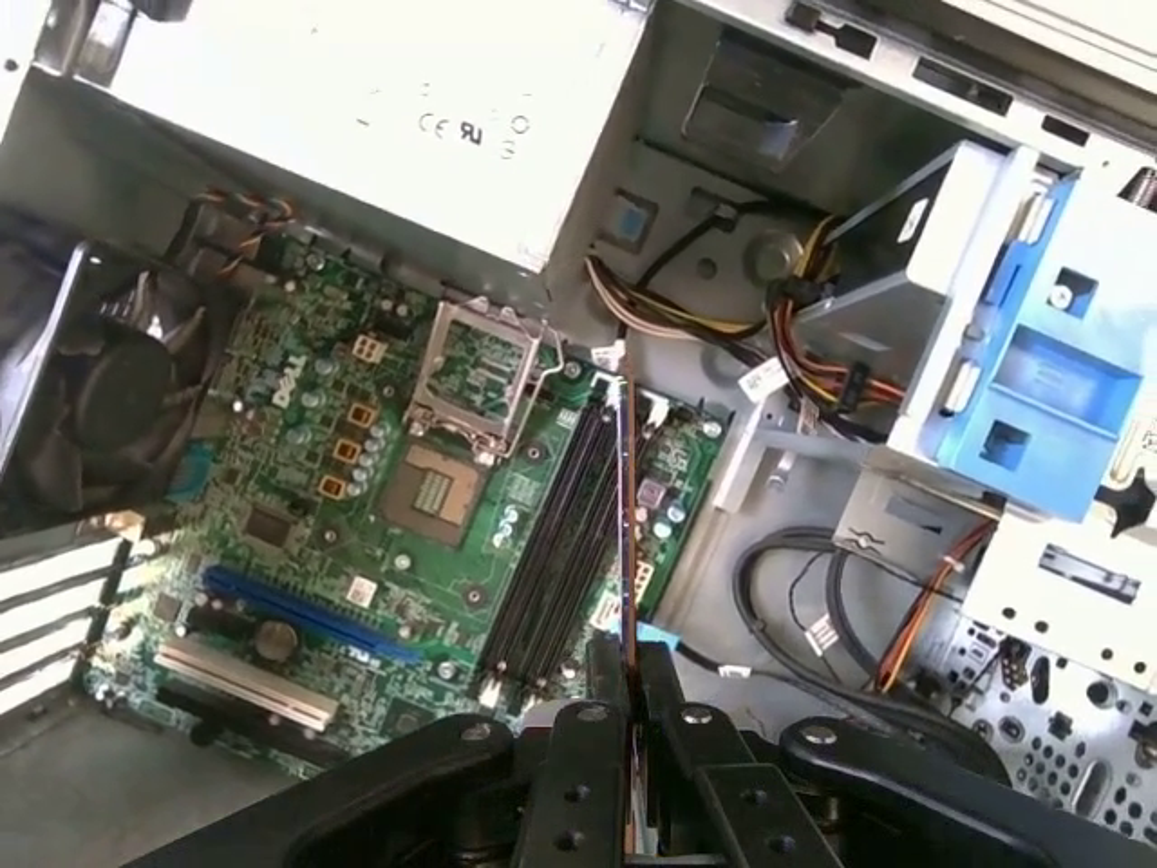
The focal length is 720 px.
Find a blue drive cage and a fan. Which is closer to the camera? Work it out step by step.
Blue drive cage: at (1067, 315), depth ≈ 18.4 cm
Fan: at (134, 360), depth ≈ 23.9 cm
Comparison: 18.4 < 23.9
Answer: blue drive cage
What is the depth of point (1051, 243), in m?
0.183
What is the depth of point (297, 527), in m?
0.342
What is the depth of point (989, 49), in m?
0.177
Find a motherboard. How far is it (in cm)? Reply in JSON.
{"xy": [384, 556], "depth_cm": 34.3}
